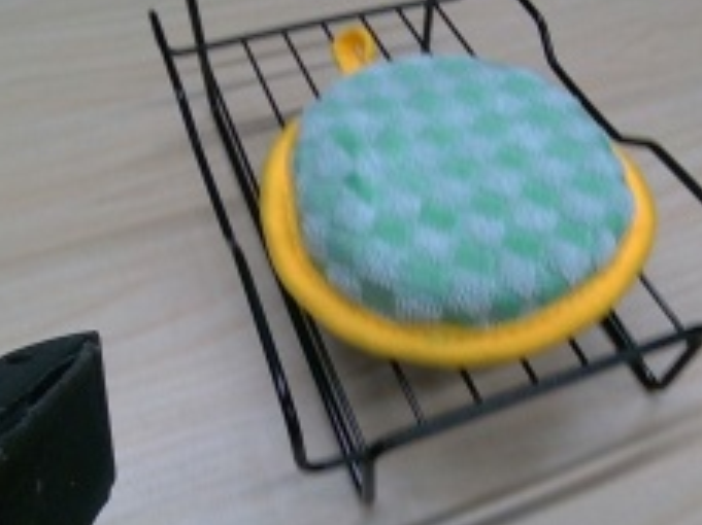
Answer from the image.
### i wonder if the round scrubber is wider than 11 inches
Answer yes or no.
no

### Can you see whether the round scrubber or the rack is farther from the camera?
the rack

